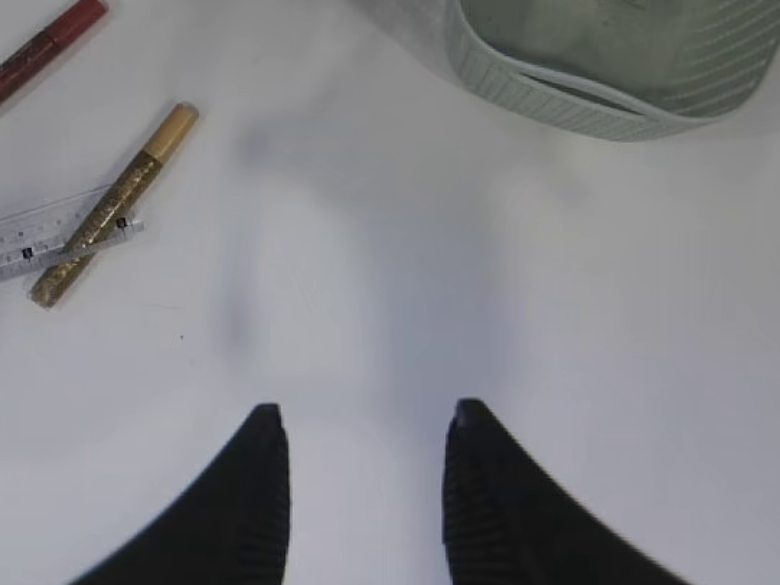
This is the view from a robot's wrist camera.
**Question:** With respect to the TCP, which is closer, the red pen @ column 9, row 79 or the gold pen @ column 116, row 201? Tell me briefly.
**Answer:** The gold pen sits closer.

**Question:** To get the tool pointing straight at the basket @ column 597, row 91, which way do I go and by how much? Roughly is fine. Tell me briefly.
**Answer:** Roughly 4 inches right and 1 inch up.

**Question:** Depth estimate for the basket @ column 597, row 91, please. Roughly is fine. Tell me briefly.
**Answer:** The depth is 12 inches.

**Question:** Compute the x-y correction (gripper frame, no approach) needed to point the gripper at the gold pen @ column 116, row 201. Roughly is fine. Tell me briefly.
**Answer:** Move 5 inches left and 2 inches down.

